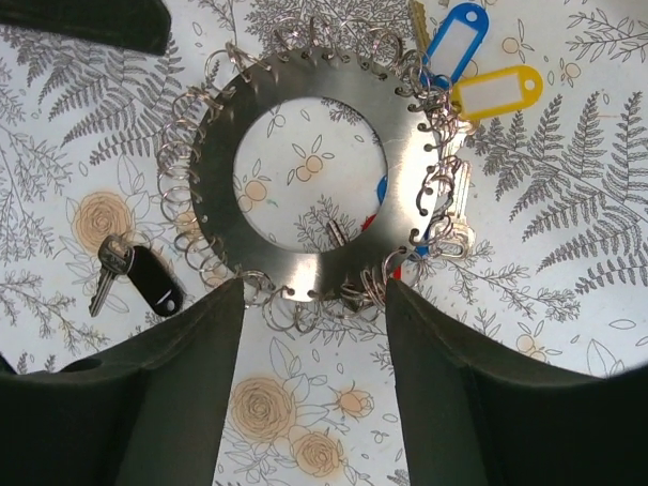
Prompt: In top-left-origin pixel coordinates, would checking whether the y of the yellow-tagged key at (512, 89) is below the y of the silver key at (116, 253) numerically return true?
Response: Yes

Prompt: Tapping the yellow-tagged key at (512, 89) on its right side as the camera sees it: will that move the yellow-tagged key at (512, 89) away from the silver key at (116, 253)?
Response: No

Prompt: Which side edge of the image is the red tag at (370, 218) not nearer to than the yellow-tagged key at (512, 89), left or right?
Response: Right

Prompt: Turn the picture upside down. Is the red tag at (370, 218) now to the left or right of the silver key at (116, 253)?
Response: Left

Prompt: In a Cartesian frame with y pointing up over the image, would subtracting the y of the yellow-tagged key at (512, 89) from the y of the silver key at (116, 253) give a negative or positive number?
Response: Negative

